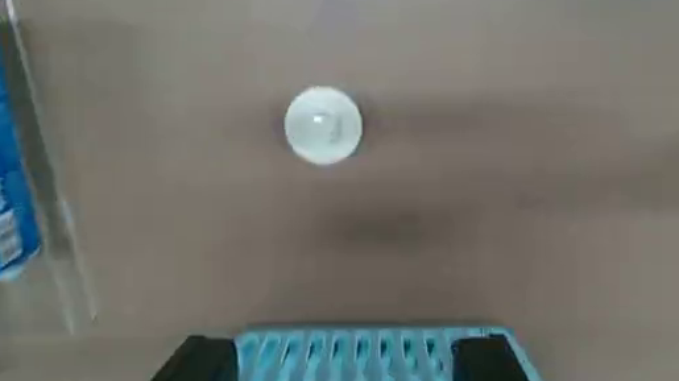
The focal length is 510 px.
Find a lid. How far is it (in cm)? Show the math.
Pixel: (324, 124)
Opposite edges: (284, 125), (363, 125)
Size in pixels = 363 - 284 = 79 px
Real size ≈ 6.2 cm
Depth = focal length × real size / size in pixels = 510 × 6.2 / 79 = 40.0 cm
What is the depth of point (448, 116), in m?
0.40
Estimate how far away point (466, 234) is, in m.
0.43
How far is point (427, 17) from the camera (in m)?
0.38
